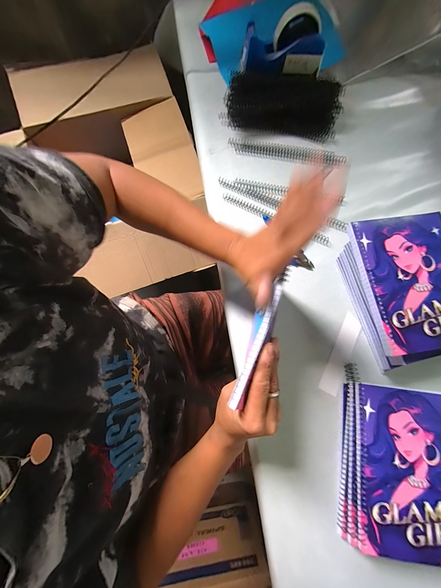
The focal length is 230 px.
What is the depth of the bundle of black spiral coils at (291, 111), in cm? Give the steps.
Endpoints: (225, 96), (340, 113)
Physical size ≈ 23.1 cm
Size in pixels = sqrt((340 - 225)^2 + (113 - 96)^2) = 116 px
Depth = focal length * physical size / size in pixels = 230 * 23.1 / 116 = 45.8 cm
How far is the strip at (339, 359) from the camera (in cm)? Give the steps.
Endpoints: (355, 317), (326, 393)
Physical size ≈ 13.2 cm
Size in pixels = sqrt((355 - 326)^2 + (393 - 317)^2) = 81 px
Depth = focal length * physical size / size in pixels = 230 * 13.2 / 81 = 37.5 cm
